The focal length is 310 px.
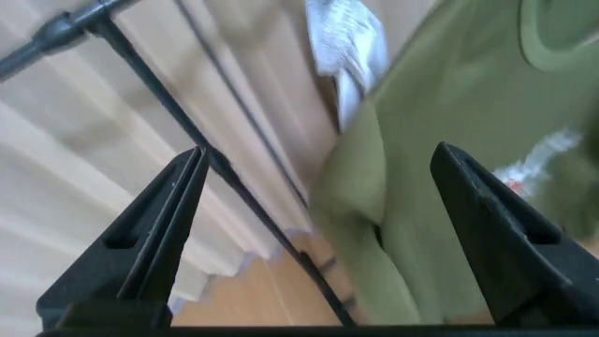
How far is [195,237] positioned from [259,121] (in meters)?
0.489

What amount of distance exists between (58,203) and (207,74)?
1.609 feet

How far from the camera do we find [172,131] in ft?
2.450

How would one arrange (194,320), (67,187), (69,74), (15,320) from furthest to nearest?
1. (194,320)
2. (15,320)
3. (67,187)
4. (69,74)

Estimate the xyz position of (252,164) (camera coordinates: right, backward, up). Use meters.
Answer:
(-0.136, -0.944, 0.016)

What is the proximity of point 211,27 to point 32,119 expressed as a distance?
0.392 m

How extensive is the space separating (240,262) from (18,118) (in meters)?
0.917

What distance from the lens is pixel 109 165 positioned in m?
0.725

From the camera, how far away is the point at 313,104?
89.3 cm

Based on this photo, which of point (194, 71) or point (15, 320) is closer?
point (194, 71)

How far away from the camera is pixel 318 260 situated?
4.065 ft

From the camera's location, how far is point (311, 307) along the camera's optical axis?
1.147 m

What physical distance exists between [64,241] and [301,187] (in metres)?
0.690

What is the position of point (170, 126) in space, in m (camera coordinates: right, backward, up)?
(-0.305, -0.739, 0.104)

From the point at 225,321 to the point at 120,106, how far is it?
3.123 feet

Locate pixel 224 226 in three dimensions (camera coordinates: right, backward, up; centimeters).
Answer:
(-26.3, -111.4, -20.8)

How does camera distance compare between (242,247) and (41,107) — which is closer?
(41,107)

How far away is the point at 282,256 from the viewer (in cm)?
130.0

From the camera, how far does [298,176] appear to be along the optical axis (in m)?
1.004

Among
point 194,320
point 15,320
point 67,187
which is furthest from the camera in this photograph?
point 194,320

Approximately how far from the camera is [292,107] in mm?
887

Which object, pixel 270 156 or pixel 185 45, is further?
pixel 270 156

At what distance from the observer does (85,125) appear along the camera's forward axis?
0.654 metres
